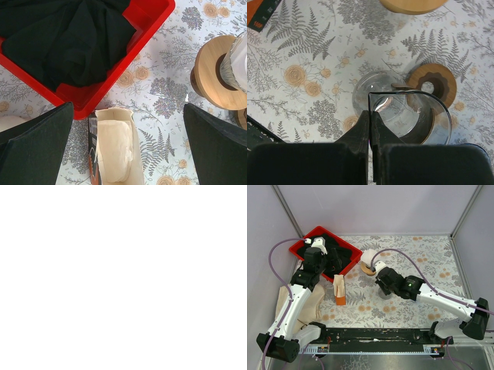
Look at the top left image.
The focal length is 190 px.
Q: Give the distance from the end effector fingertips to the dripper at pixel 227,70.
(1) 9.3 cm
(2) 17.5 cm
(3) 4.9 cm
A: 2
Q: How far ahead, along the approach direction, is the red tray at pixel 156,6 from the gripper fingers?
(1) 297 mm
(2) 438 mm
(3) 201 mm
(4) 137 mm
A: 1
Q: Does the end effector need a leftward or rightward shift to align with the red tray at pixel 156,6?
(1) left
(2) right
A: 2
